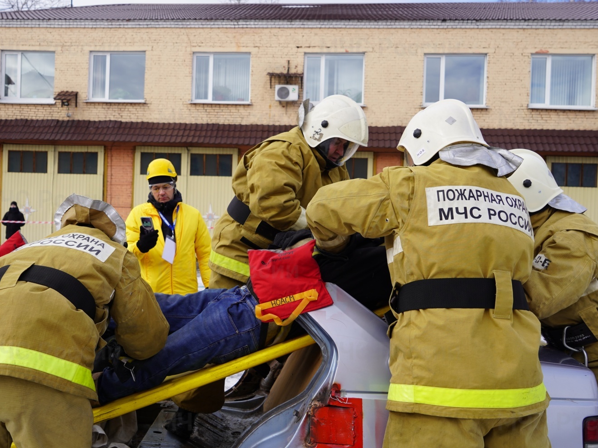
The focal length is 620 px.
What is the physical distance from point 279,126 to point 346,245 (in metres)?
14.4

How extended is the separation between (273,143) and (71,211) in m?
1.37

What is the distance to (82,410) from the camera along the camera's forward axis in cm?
226

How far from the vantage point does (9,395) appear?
6.89 feet

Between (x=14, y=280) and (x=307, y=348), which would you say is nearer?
(x=14, y=280)

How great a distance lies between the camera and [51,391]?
2.17 m

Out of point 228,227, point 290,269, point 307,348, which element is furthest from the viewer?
point 228,227

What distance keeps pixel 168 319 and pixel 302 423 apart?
102 centimetres

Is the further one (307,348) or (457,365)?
(307,348)

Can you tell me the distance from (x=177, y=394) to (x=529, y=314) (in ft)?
4.92

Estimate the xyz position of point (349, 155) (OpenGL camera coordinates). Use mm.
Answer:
(331, 450, -4093)

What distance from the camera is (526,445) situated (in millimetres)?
2191

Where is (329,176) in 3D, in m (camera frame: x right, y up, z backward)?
(0.20, 0.31, -4.06)

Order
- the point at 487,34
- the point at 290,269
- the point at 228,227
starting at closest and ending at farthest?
1. the point at 290,269
2. the point at 228,227
3. the point at 487,34

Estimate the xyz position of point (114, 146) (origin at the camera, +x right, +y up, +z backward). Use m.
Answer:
(-5.16, 2.16, -16.94)

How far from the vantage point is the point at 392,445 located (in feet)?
7.14

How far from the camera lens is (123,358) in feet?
8.83

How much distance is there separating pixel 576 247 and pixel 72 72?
55.0 ft

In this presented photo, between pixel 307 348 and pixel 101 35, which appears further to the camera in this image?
pixel 101 35

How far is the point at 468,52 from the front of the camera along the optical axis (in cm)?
1669

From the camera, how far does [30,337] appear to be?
215cm

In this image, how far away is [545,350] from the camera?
2890 mm

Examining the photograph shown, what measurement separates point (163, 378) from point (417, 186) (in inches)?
52.3
